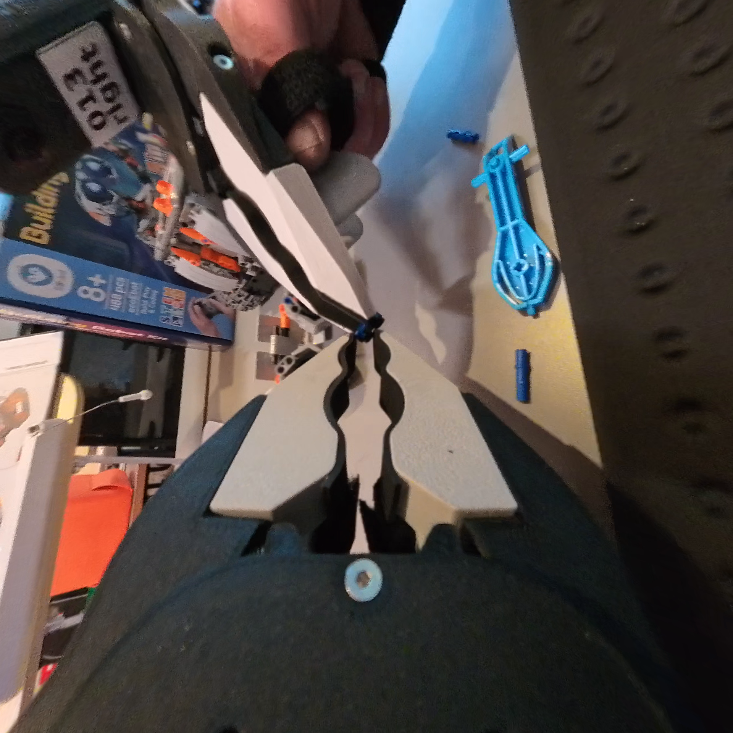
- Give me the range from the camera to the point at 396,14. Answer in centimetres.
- 16.0 centimetres
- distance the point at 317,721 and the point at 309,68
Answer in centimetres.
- 17.0 centimetres
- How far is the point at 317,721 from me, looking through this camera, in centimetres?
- 3.7 centimetres
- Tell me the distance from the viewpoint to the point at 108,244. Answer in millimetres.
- 349 millimetres
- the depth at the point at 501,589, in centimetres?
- 4.8 centimetres
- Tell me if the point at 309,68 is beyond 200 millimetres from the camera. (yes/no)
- no
